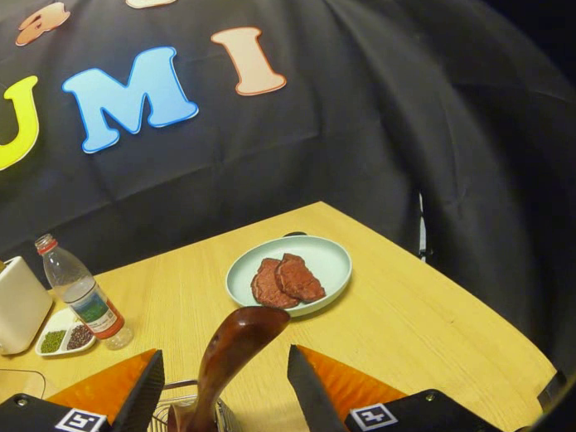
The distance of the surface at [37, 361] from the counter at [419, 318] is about 61.2 cm.
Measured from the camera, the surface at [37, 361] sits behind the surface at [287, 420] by 5.9 cm.
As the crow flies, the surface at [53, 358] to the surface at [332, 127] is 91.3 cm.
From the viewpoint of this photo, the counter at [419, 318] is 27.7 cm away.
